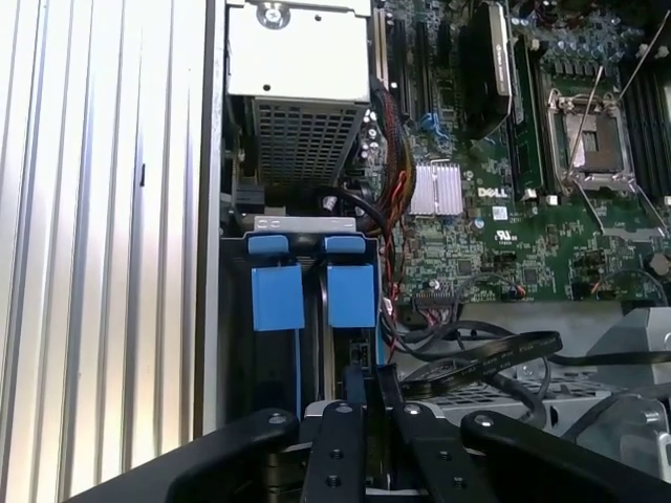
Is the green motherboard near column 493, row 240 at less than 7 inches from the camera?
no
How far does the camera sit from point column 198, row 457? Answer in inches. Answer in a sentence.
Looking through the camera, point column 198, row 457 is about 3.3 inches away.
how far the green motherboard near column 493, row 240 from point column 99, row 225
Answer in inches. Answer in a sentence.
The Euclidean distance from the green motherboard near column 493, row 240 to point column 99, row 225 measures 12.3 inches.
What is the direct line distance between point column 198, row 457 and point column 627, row 53? Answer in inches. Answer in a sentence.
In the real scene, point column 198, row 457 and point column 627, row 53 are separated by 19.3 inches, point to point.
Could you estimate how far point column 388, row 450 is from the camera? Answer in inches. Answer in a sentence.
The scene depth at point column 388, row 450 is 4.3 inches.
